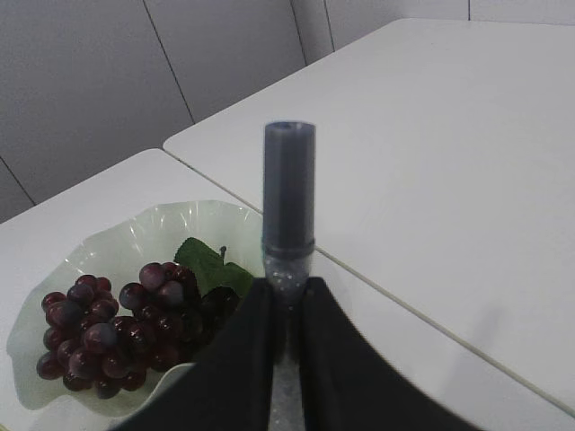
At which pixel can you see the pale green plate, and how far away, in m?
(136, 237), 0.448 m

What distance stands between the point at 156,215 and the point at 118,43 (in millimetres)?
660

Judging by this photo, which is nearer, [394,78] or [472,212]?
[472,212]

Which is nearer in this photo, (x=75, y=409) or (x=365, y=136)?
(x=75, y=409)

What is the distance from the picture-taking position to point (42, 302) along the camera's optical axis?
0.351 m

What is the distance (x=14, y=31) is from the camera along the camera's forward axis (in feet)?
2.736

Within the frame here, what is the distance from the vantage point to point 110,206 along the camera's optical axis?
608 mm

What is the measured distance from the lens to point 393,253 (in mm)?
394

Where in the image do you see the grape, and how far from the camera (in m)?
(118, 328), 0.288 m

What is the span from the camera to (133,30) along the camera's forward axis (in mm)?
968

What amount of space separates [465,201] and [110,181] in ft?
1.661

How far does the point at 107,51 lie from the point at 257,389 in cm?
102.1

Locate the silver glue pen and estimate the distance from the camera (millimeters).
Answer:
(289, 202), 102 millimeters

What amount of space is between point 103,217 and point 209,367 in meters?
0.558

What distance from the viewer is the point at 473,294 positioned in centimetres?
33.6

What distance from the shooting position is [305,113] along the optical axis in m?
0.691

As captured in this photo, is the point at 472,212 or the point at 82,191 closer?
the point at 472,212

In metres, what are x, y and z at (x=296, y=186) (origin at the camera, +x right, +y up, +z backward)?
(0.002, 0.003, -0.101)

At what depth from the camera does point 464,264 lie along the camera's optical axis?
0.363 m

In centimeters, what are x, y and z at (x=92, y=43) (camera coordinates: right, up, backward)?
(-41.1, 32.4, -92.6)
